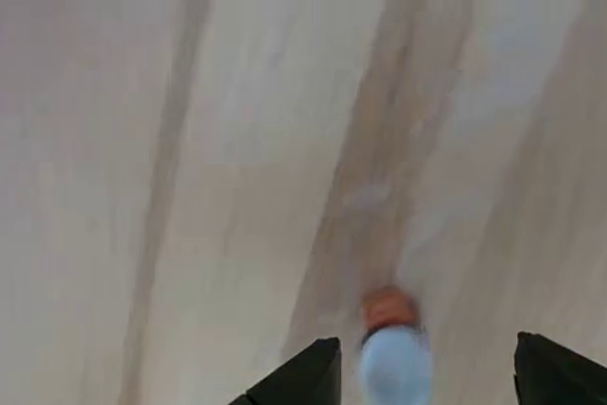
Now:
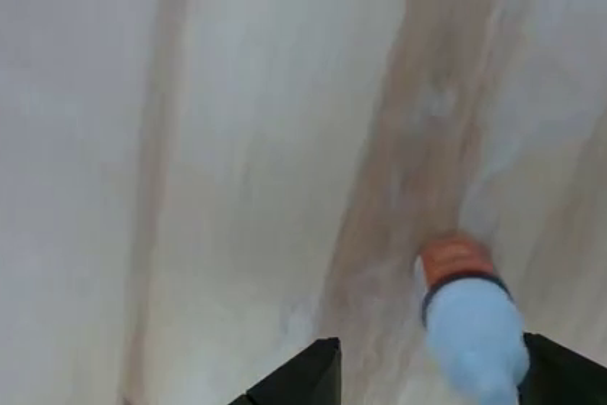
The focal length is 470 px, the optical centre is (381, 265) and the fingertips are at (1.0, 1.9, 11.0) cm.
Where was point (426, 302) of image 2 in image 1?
[364, 344]
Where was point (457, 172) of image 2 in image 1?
[392, 241]
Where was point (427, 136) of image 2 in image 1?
[369, 214]
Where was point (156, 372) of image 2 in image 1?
[150, 390]
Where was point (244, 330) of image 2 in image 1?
[225, 355]
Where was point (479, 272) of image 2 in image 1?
[406, 321]
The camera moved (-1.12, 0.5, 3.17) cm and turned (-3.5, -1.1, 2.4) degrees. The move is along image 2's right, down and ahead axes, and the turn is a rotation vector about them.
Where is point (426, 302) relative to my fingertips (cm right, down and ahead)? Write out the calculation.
In image 1: (364, 344)
Lens distortion: small
With the camera's turn undone = (364, 344) rotated by (3.5, 1.1, -2.4) degrees = (376, 315)
Disparity in x = 376 - 426 = -50 px
Pixels from centre = 376 - 381 = -5 px
Depth = (focal length * move right - pixels from centre * move ahead) / disparity = (470 * (-1.12) - (-5) * 3.17) / (-50) = (-526.4 - (-15.85)) / (-50) = -510.55 / (-50) = 10.2 cm
Right of the camera = (x - centre x) * depth / focal length = (426 - 381) * 10.2 / 470 = 1.0 cm
Down from the camera = (y - centre y) * depth / focal length = (302 - 265) * 10.2 / 470 = 0.8 cm
Offset = (right, down, depth) - fingertips = (1.0, 0.8, 10.2) - (1.0, 1.9, 11.0) = (0.0, -1.1, -0.8) cm
Would closing now pinch that exact spot? maybe
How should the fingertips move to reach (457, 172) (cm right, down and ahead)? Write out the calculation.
In image 1: (392, 241)
Lens distortion: small
With the camera's turn undone = (392, 241) rotated by (3.5, 1.1, -2.4) degrees = (399, 211)
Disparity in x = 399 - 457 = -58 px
Pixels from centre = 399 - 381 = 18 px
Depth = (focal length * move right - pixels from centre * move ahead) / disparity = (470 * (-1.12) - 18 * 3.17) / (-58) = (-526.4 - 57.06) / (-58) = -583.46 / (-58) = 10.1 cm
Right of the camera = (x - centre x) * depth / focal length = (457 - 381) * 10.1 / 470 = 1.6 cm
Down from the camera = (y - centre y) * depth / focal length = (172 - 265) * 10.1 / 470 = -2.0 cm
Offset = (right, down, depth) - fingertips = (1.6, -2.0, 10.1) - (1.0, 1.9, 11.0) = (0.6, -3.9, -0.9) cm
Would closing now pinch that exact spot? no
